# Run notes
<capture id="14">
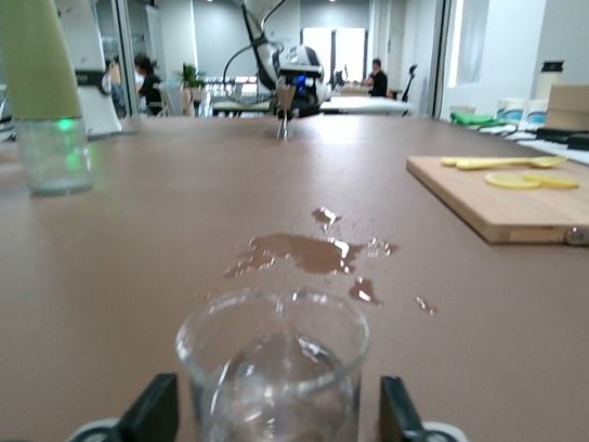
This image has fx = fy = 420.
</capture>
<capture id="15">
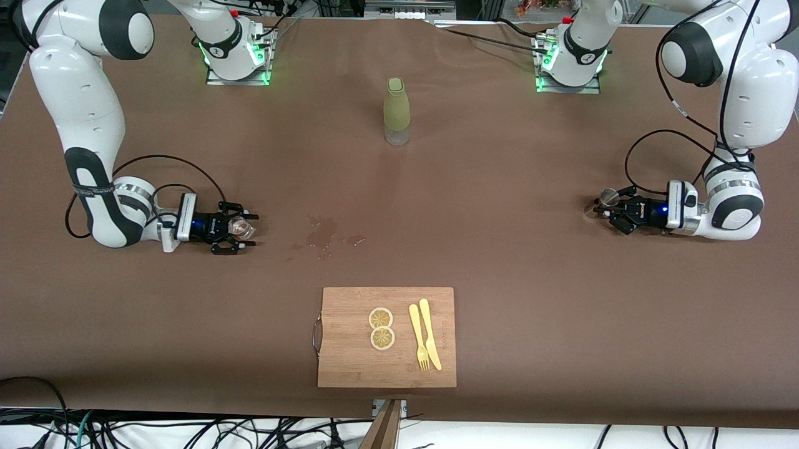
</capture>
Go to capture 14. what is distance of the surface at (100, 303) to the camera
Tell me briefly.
The surface at (100, 303) appears at a camera distance of 24.4 cm.
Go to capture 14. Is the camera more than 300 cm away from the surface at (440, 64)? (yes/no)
No
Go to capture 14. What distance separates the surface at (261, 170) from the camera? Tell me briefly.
From the lens, the surface at (261, 170) is about 62.7 cm away.
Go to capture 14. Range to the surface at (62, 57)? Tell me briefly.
Relative to the camera, the surface at (62, 57) sits at a depth of 47.3 cm.
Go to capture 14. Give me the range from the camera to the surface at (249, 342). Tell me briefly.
The depth of the surface at (249, 342) is 17.9 cm.
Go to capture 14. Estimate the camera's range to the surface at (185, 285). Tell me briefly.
From where the picture was taken, the surface at (185, 285) is about 26.6 cm away.
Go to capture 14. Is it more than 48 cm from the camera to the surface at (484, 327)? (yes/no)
No
